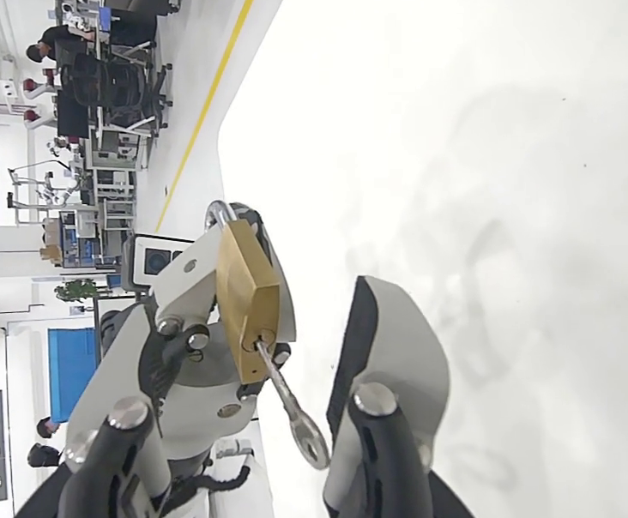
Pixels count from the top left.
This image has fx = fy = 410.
> Estimate the camera's range to the spot at pixel x=104, y=247. (Unit: metres) Answer in JSON.
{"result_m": 5.69}
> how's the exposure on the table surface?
Very bright, close to washed out.
> Would the small brass padlock at x=248, y=296 be farther from the viewpoint than the spot at pixel x=103, y=116? Answer in JSON.
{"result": false}
> Is the spot at pixel x=327, y=113 in excess of 0.2 m from the lens? Answer in JSON.
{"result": true}
> Which one is more in the foreground, the spot at pixel x=440, y=287 or the spot at pixel x=6, y=321? Answer in JSON.
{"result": "spot at pixel x=440, y=287"}
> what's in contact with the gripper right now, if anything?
A brass padlock with a key in it is up against the left finger.
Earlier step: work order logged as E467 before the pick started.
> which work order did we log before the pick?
E467
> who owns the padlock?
Can't tell who owns it from the photo.
